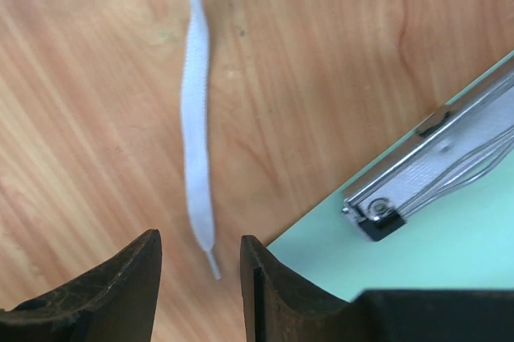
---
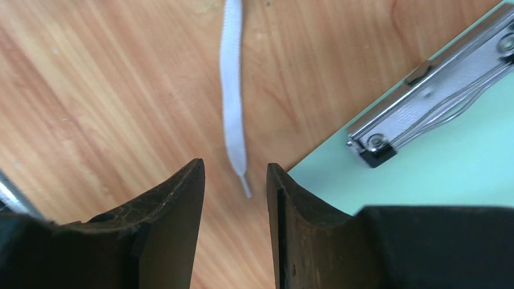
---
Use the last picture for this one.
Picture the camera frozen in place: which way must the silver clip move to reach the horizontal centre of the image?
left

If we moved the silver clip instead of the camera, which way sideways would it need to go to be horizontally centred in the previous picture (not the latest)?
left

